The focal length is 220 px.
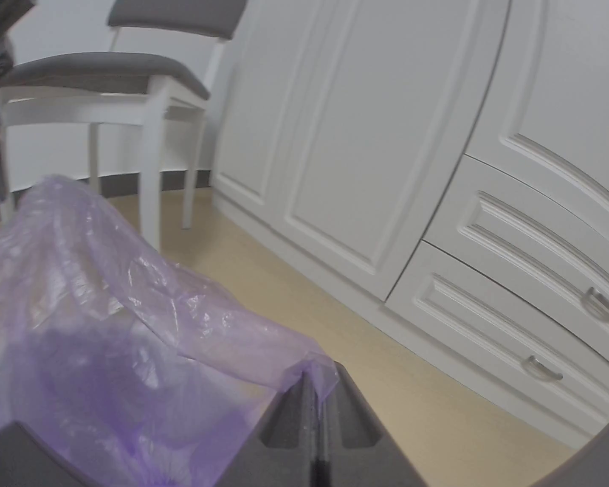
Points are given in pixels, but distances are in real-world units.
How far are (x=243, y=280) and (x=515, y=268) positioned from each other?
0.606 metres

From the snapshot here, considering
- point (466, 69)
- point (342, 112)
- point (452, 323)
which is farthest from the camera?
point (342, 112)

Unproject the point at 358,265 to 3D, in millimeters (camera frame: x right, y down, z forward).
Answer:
(130, 53, 516)

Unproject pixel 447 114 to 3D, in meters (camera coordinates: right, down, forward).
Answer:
(0.264, -0.242, 0.326)

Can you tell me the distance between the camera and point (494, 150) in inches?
11.43

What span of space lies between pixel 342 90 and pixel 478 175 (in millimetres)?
347

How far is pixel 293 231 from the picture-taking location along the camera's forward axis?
0.625 m

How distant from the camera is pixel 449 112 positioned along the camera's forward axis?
32.3 cm

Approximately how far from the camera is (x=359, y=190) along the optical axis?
0.476 m

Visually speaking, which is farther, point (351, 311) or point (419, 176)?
point (351, 311)

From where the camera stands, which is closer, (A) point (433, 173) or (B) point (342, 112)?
(A) point (433, 173)

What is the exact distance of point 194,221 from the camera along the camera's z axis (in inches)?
29.57

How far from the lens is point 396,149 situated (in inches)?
15.98

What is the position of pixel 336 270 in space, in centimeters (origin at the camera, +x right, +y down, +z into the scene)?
(8.3, 6.9, 56.0)

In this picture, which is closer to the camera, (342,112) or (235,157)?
(342,112)

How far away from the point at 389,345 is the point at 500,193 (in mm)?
410

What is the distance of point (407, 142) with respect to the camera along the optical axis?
38.9cm

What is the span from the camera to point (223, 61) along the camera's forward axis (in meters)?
0.676

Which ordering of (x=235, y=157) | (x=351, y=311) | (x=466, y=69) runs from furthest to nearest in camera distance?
(x=235, y=157) > (x=351, y=311) > (x=466, y=69)

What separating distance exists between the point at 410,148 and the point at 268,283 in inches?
18.31

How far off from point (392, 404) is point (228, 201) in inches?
31.89

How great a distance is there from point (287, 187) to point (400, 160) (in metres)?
0.313

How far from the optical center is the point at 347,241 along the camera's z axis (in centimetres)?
52.4
